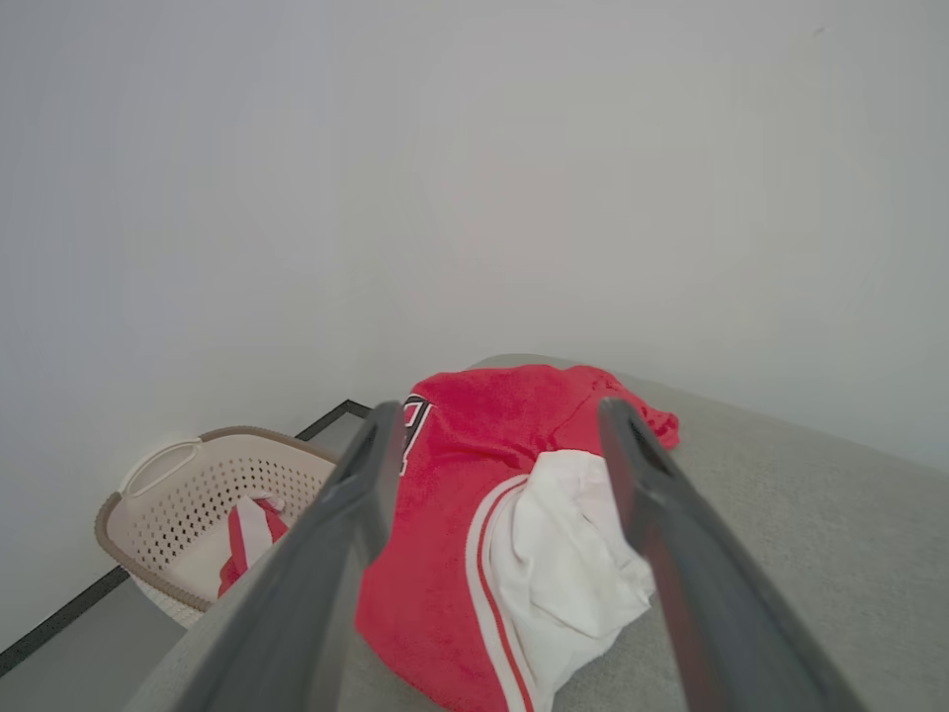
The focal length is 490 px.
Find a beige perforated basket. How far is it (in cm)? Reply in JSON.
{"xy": [176, 495], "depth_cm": 63.6}
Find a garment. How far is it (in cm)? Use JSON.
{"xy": [492, 416], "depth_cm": 34.6}
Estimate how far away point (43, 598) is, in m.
0.535
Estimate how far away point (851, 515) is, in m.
0.347
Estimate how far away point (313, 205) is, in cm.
74.0
